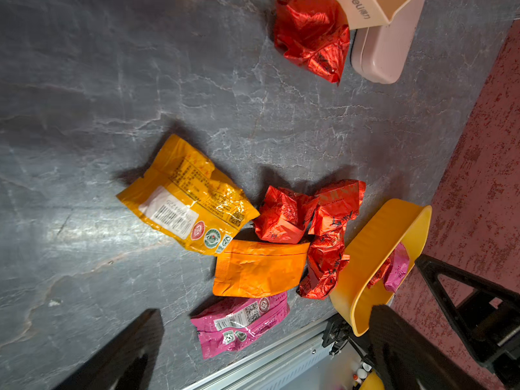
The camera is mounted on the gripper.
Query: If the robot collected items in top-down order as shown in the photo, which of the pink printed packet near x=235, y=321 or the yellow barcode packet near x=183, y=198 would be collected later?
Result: The pink printed packet
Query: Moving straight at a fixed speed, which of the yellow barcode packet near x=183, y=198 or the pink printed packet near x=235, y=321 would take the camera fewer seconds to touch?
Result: The yellow barcode packet
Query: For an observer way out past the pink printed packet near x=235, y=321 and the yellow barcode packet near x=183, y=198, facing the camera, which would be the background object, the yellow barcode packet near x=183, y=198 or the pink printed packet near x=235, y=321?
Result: The yellow barcode packet
